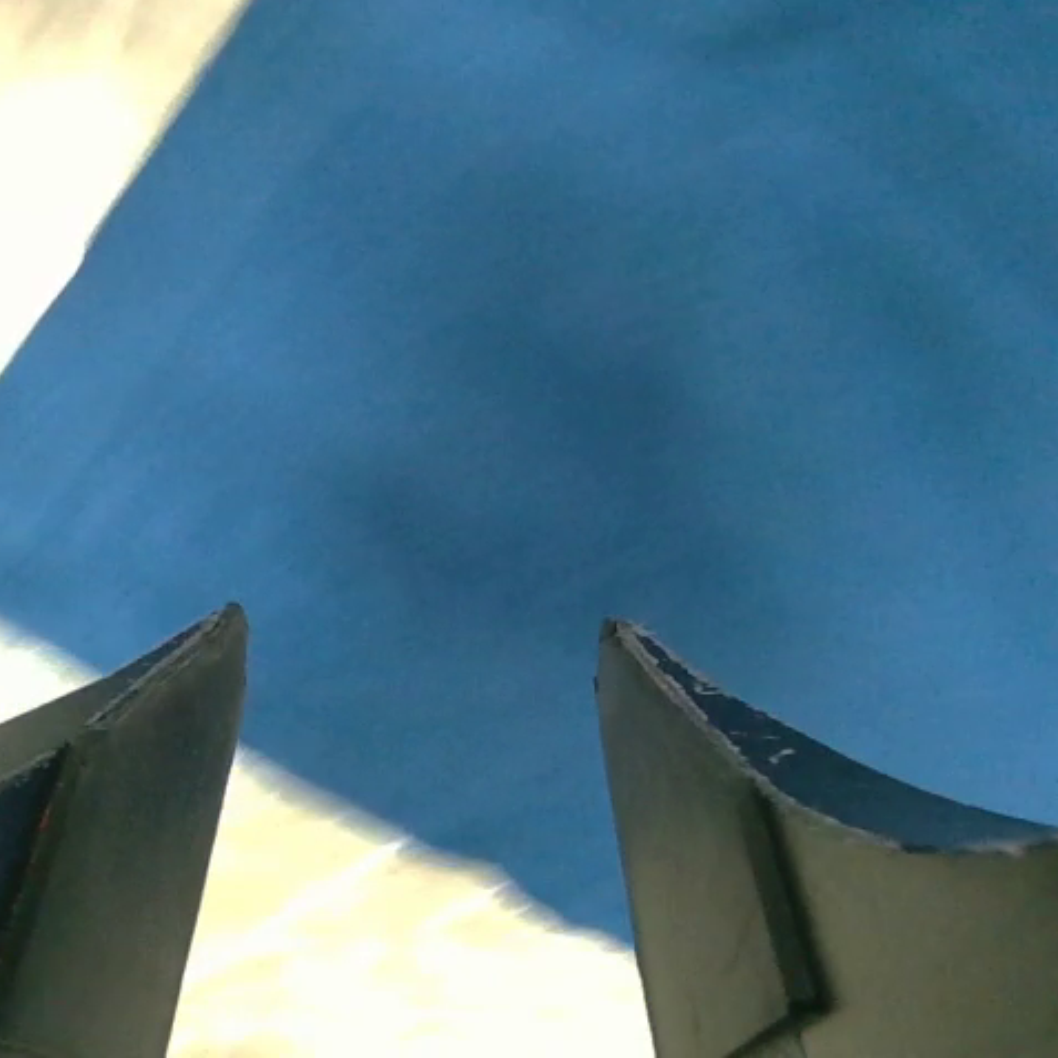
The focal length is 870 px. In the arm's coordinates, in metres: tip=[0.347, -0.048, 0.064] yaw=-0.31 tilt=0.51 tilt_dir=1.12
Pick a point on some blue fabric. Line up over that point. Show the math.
Blue fabric: pixel (509, 320)
Going straight down, the gripper lands at: (412, 521)
Error right in the picture ≈ 0.020 m
Error up in the picture ≈ 0.045 m
Picture right, in the arm's axes = (cos(yaw), sin(yaw)) = (cos(-0.31), sin(-0.31)) = (0.952, -0.305)
Picture up, in the arm's axes = (-sin(yaw), cos(yaw)) = (0.305, 0.952)
Move = error right × picture right + error up × picture up = 0.020 × (0.952, -0.305) + 0.045 × (0.305, 0.952) = (0.033, 0.037) m
Goal = tip + move = (0.347, -0.048) + (0.033, 0.037) = (0.380, -0.011) m
Length of the move = √(0.033² + 0.037²) = 0.050 m
Lined up before moving (within 0.02 m)? 0.050 ≥ 0.02, so no
